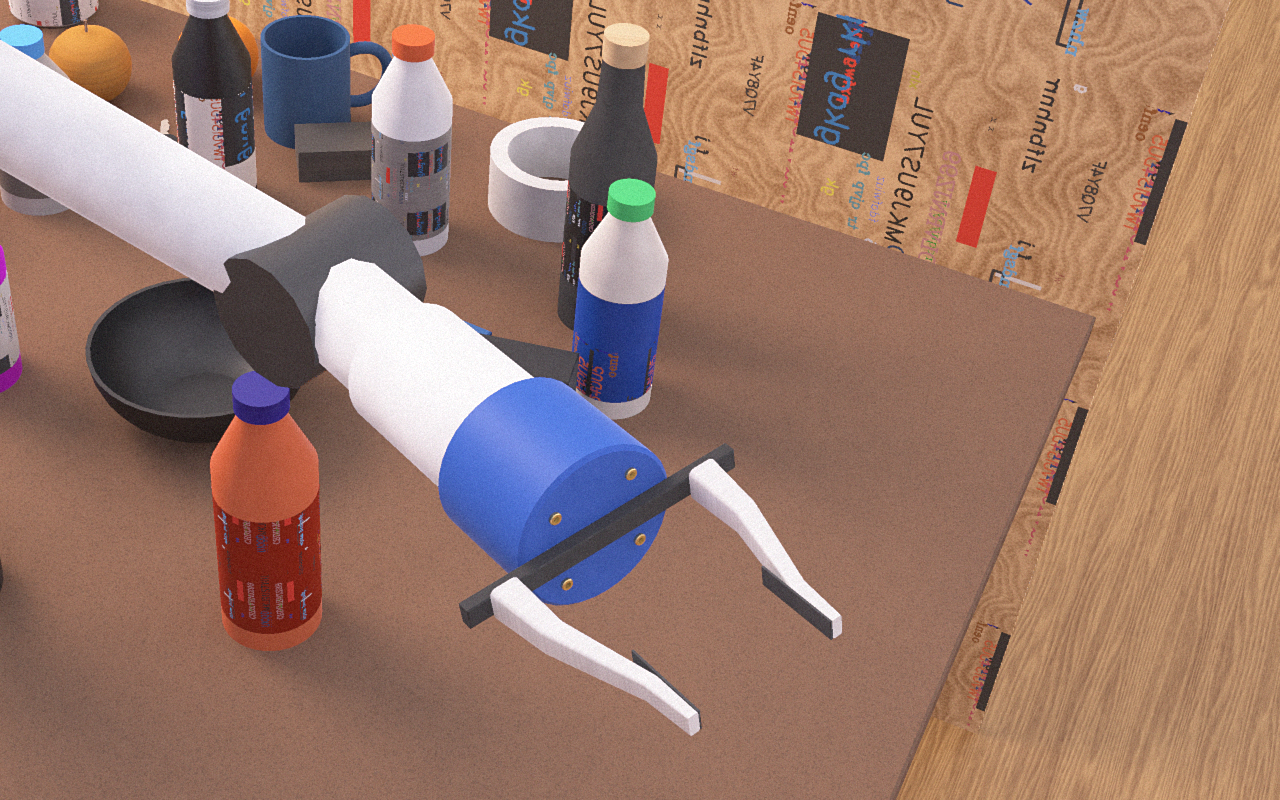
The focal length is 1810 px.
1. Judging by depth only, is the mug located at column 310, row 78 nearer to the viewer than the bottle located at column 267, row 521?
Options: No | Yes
No
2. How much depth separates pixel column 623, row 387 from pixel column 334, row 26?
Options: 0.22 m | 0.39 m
0.22 m
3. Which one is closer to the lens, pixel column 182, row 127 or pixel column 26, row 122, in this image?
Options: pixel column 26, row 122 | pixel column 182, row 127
pixel column 26, row 122
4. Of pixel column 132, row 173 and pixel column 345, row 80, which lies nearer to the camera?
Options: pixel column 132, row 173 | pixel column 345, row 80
pixel column 132, row 173
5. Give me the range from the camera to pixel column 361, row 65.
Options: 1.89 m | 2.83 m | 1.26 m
1.89 m
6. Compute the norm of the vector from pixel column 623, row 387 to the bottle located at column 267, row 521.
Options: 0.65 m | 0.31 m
0.31 m
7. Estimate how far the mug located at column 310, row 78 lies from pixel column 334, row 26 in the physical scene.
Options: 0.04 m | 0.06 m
0.06 m
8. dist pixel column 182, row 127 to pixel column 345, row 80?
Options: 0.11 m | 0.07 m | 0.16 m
0.16 m
